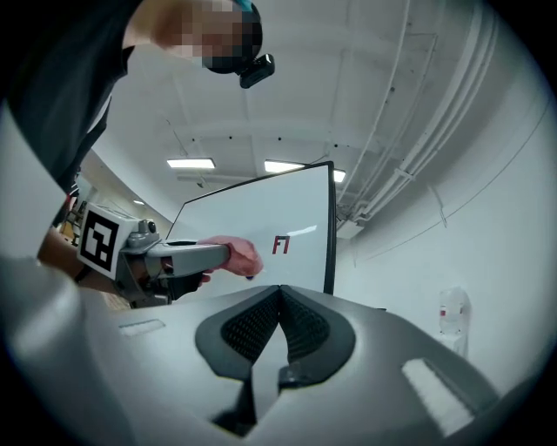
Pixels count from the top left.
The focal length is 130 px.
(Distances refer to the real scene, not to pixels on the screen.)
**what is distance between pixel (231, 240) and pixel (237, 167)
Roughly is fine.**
Measured point to point, pixel (231, 240) and pixel (237, 167) are 13ft apart.

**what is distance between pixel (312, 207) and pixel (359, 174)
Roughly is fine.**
Measured point to point, pixel (312, 207) and pixel (359, 174) are 11ft apart.

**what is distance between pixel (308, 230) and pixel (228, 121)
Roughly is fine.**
Measured point to point, pixel (308, 230) and pixel (228, 121) are 11ft apart.

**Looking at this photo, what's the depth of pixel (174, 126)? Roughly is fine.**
The z-distance from the camera to pixel (174, 126) is 8ft.

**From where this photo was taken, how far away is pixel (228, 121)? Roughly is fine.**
From the viewpoint of this photo, pixel (228, 121) is 8ft away.

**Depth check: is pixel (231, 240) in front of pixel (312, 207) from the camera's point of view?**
yes

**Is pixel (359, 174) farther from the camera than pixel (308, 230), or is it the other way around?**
Given pixel (359, 174) and pixel (308, 230), the farther one from the lens is pixel (359, 174).

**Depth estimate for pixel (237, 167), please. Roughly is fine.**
The distance from the camera to pixel (237, 167) is 12ft.

